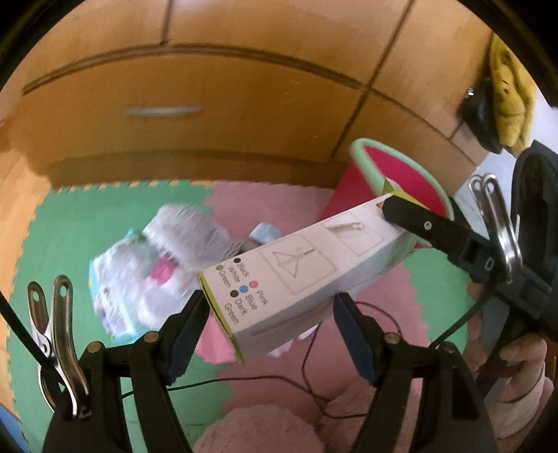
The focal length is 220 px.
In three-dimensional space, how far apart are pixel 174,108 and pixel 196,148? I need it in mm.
109
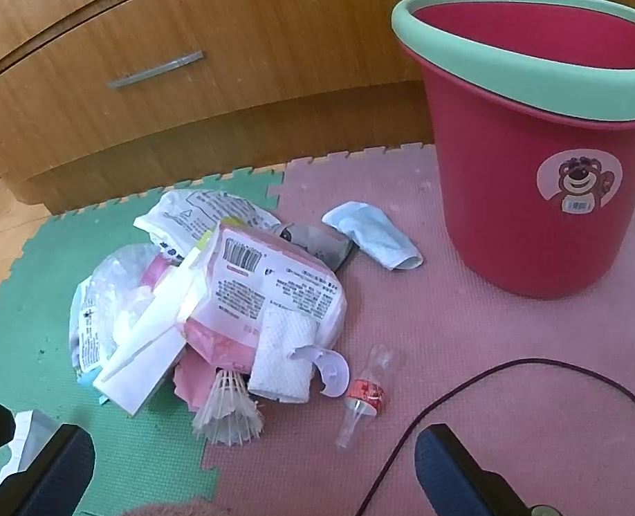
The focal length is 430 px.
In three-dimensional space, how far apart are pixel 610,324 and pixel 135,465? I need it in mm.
513
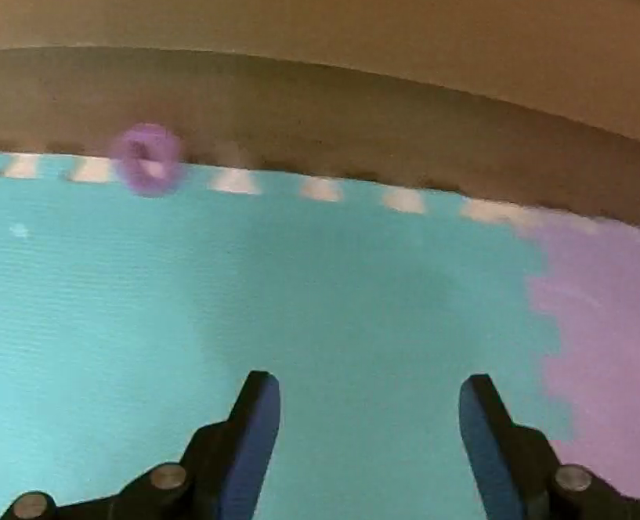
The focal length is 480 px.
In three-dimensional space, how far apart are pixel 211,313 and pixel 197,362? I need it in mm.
27
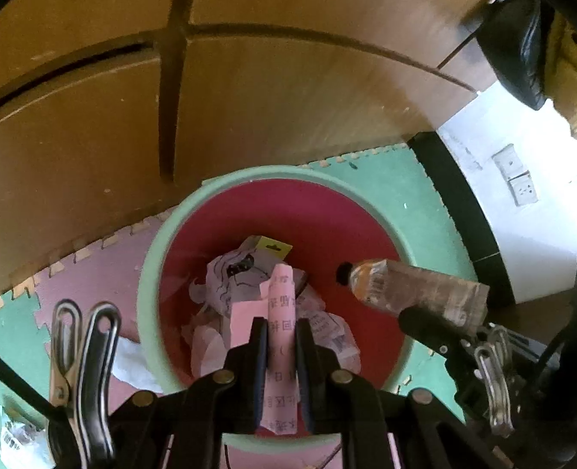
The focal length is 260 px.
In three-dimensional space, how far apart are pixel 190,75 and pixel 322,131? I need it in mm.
257
